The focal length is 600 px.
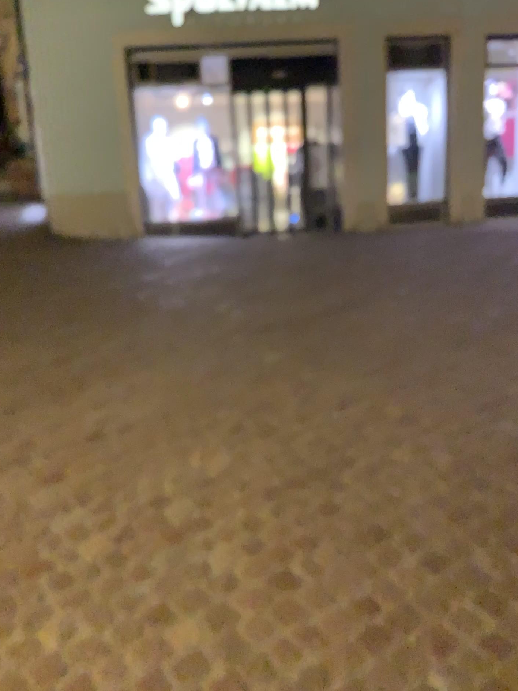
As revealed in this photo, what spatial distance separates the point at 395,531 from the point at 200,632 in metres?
0.78

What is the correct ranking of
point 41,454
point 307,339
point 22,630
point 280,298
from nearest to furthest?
point 22,630, point 41,454, point 307,339, point 280,298

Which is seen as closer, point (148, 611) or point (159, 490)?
point (148, 611)

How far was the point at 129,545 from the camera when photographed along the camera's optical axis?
2038 millimetres

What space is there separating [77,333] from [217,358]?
110 cm

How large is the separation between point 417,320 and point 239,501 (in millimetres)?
2465

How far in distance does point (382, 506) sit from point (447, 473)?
0.38m

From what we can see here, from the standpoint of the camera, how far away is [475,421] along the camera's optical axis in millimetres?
2875

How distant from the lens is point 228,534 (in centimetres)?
209

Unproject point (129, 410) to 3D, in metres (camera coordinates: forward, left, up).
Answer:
(3.01, 0.65, -0.33)

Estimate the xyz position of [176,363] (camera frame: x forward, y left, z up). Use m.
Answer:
(3.58, 0.49, -0.11)

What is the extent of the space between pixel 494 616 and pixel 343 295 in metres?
3.37

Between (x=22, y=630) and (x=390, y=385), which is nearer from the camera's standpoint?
(x=22, y=630)

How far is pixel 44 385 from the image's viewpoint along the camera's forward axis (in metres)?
3.31

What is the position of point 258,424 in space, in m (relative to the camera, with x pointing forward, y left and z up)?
(2.86, 0.00, -0.37)

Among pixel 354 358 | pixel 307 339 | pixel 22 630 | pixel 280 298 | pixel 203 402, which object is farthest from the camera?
pixel 280 298

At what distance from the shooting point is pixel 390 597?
1.81 meters

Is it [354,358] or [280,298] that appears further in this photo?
[280,298]

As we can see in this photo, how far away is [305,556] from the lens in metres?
1.99

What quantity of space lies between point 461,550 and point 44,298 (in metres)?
3.98

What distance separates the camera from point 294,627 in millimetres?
1703

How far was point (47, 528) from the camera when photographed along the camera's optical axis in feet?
6.98

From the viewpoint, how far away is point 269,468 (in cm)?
250
